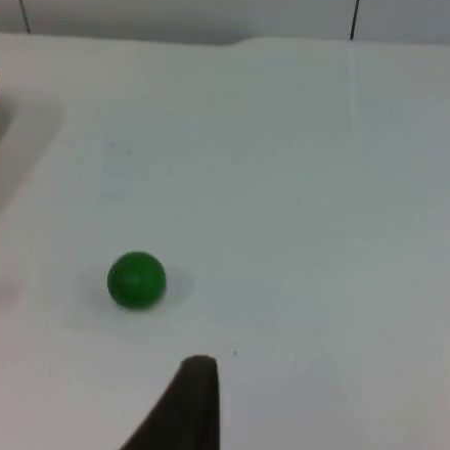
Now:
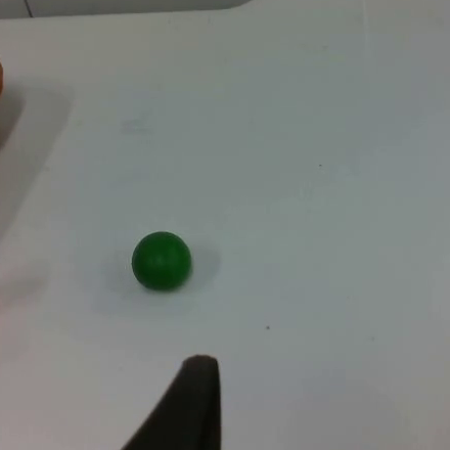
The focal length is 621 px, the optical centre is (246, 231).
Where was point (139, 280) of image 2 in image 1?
[113, 297]
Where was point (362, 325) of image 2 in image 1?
[325, 359]
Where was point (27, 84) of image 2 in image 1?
[18, 97]
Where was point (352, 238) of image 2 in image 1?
[322, 274]
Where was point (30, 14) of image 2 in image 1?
[27, 30]
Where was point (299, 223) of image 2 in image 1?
[272, 255]
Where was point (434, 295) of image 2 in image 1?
[395, 335]
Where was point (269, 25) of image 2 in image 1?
[259, 64]
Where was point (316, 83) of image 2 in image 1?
[300, 124]
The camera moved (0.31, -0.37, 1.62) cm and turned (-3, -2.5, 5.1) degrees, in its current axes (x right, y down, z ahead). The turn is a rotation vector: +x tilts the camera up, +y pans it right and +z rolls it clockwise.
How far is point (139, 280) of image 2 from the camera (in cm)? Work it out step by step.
In image 1: (113, 297)
Lens distortion: small
Corrected for the turn = (113, 297) rotated by (3, 2.5, -5.1) degrees = (146, 274)
Shift in x = 146 - 139 = 7 px, too small to triangulate
Depth ≈ 46.3 cm
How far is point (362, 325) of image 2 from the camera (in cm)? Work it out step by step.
In image 1: (325, 359)
Lens distortion: small
Corrected for the turn = (325, 359) rotated by (3, 2.5, -5.1) degrees = (361, 318)
Shift in y = 318 - 325 = -7 px, too small to triangulate
Depth ≈ 44.5 cm
